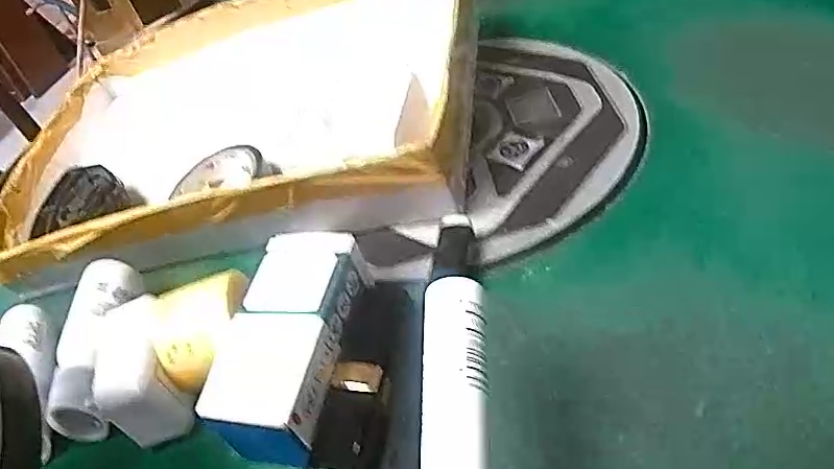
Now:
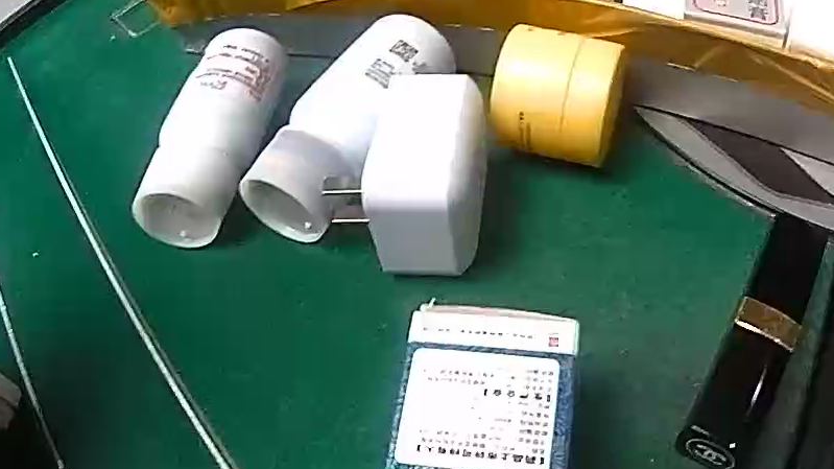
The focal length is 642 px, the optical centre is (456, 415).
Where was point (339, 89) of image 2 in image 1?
[76, 330]
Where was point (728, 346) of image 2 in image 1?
[322, 409]
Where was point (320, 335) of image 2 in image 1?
out of view
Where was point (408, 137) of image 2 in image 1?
[108, 352]
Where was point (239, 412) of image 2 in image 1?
out of view
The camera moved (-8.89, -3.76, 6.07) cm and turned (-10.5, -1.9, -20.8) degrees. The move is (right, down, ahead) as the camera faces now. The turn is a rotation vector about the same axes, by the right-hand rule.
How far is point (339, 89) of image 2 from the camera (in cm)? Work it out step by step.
Match in image 1: (76, 330)
Lens distortion: too large to triangulate
Depth ≈ 16.8 cm
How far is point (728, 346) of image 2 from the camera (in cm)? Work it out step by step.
Match in image 1: (322, 409)
Lens distortion: too large to triangulate
Depth ≈ 14.2 cm
